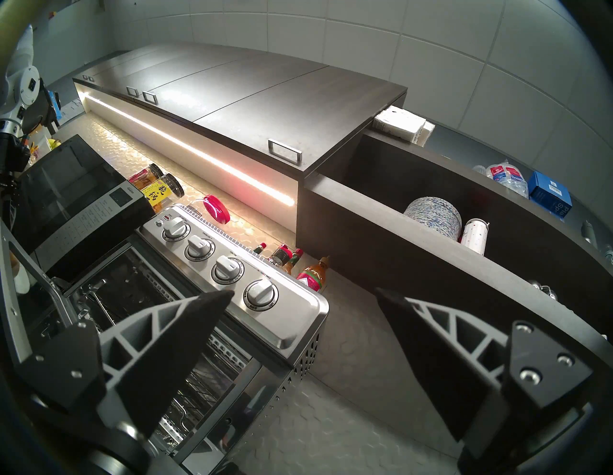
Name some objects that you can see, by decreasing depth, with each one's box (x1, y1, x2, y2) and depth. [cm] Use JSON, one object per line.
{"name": "white box", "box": [416, 121, 436, 147], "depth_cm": 90.8}
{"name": "white box", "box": [373, 106, 426, 143], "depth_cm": 82.1}
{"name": "red plastic lid", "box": [203, 195, 230, 224], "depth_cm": 79.9}
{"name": "clear plastic water bottle", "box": [486, 162, 528, 198], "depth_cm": 75.7}
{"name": "jar with yellow label", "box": [142, 174, 185, 214], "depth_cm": 73.7}
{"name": "blue white patterned container", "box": [404, 197, 462, 241], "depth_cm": 64.1}
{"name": "sauce bottle", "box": [296, 257, 329, 292], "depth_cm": 59.0}
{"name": "white cylindrical can", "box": [461, 218, 489, 255], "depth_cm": 58.3}
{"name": "silver toaster oven", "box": [27, 205, 328, 475], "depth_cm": 29.9}

